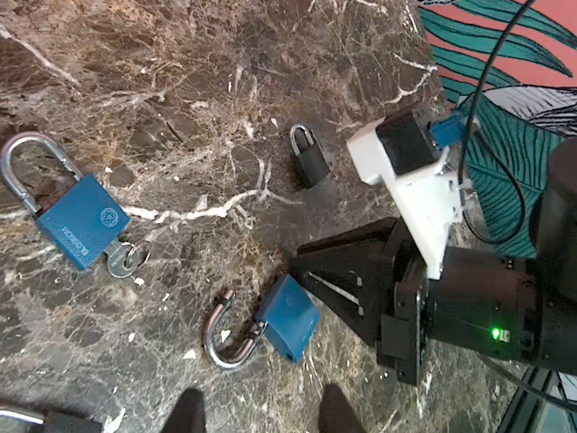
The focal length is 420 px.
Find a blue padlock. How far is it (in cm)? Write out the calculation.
Position in the image: (85, 219)
Edges: (8, 141), (132, 271)
Size in the image = √((132 − 8)² + (271 − 141)²) = 180 px
True size ≈ 9.2 cm
Depth = focal length × true size ÷ size in the image = 420 × 9.2 ÷ 180 = 21.5 cm
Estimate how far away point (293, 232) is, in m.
0.339
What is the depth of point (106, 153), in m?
0.252
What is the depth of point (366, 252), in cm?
26.6
